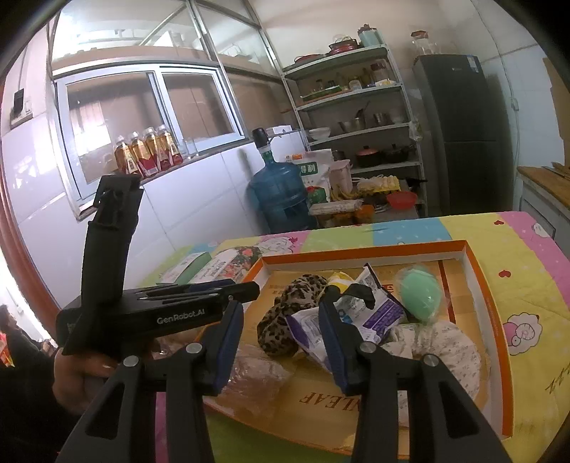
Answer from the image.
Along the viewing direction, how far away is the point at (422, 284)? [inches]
Approximately 6.4 inches.
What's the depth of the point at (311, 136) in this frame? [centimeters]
Approximately 180.7 centimeters.
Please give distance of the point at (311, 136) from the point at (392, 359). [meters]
Approximately 2.057 meters.
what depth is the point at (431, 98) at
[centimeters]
Approximately 105.7 centimeters.
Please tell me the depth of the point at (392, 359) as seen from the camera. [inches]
Approximately 2.6 inches.
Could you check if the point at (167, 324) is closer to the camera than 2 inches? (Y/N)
N.
